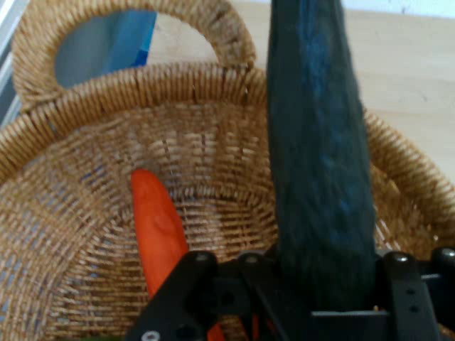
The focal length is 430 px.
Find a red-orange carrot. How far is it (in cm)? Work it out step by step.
Location: (158, 227)
Opposite edges: (137, 234), (181, 224)
Span in the image = √((181 - 137)² + (234 - 224)²) = 45 px
Actual span ≈ 2.4 cm
Depth = focal length × actual span / span in the image = 430 × 2.4 / 45 = 22.9 cm
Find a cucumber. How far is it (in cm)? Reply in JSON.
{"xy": [323, 163], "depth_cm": 12.4}
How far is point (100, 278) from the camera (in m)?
0.250
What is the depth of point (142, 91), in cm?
21.5
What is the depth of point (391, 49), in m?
0.290
